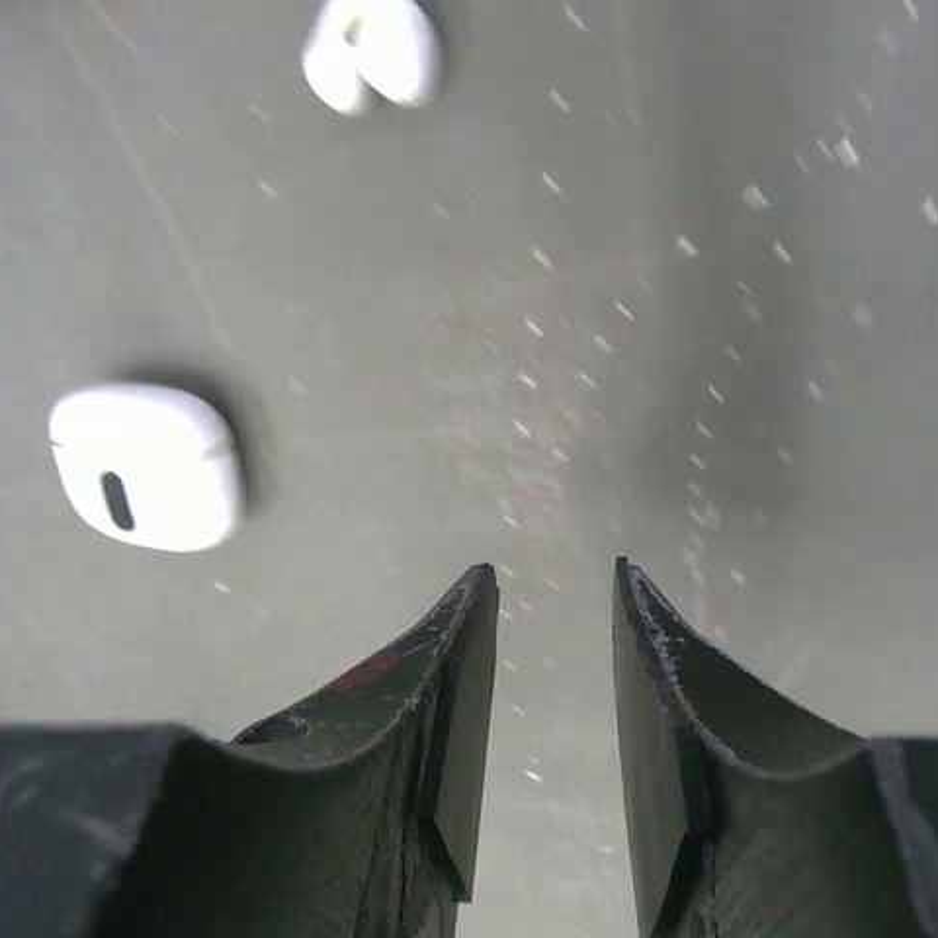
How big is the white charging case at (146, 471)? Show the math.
Physical size ≈ 4.3 cm
Endpoints: (146, 385), (146, 546)
Size in the image = 546 − 385 = 161 px
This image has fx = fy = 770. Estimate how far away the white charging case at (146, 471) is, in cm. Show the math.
Distance from the camera = focal length × physical size ÷ size in the image = 770 × 4.3 ÷ 161 = 20.6 cm
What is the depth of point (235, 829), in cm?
3.7
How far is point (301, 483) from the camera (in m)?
0.208
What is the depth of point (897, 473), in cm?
15.1
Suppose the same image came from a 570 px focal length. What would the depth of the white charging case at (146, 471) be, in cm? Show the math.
Distance from the camera = focal length × physical size ÷ size in the image = 570 × 4.3 ÷ 161 = 15.2 cm
